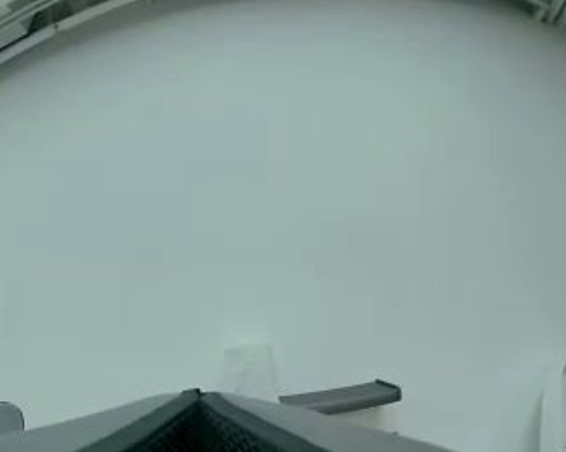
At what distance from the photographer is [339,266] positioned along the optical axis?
61.4 cm

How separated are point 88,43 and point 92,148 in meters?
0.697

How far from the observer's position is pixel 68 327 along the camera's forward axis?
486mm

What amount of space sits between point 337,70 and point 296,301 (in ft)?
2.439

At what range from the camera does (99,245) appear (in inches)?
22.68

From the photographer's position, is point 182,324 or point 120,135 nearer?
point 182,324

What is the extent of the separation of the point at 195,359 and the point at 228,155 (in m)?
0.495

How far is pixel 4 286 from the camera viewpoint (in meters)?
0.498

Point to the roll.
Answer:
(251,368)

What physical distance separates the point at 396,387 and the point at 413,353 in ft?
0.405

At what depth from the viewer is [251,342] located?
0.527 meters

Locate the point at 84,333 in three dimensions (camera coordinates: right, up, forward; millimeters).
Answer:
(-426, -239, 488)

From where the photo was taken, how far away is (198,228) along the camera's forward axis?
2.027 feet

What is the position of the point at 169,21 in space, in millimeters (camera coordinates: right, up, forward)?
(-425, 888, 1000)

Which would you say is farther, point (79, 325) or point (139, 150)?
point (139, 150)

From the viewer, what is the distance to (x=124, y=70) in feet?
2.805

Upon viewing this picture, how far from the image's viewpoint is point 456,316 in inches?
23.41
